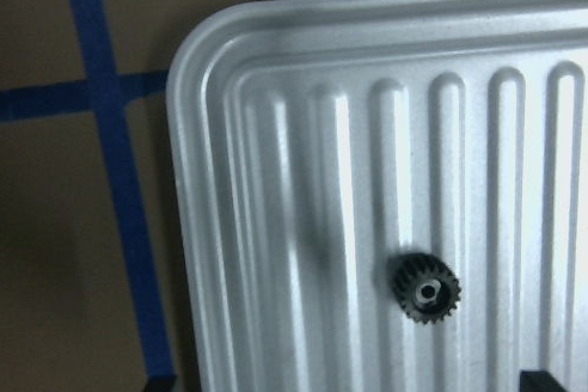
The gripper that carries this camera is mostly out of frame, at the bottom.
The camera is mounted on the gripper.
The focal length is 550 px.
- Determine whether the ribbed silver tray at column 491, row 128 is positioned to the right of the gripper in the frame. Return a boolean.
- true
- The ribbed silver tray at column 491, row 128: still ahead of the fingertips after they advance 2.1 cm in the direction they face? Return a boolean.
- true
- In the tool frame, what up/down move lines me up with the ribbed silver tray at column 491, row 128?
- 7.5 cm up
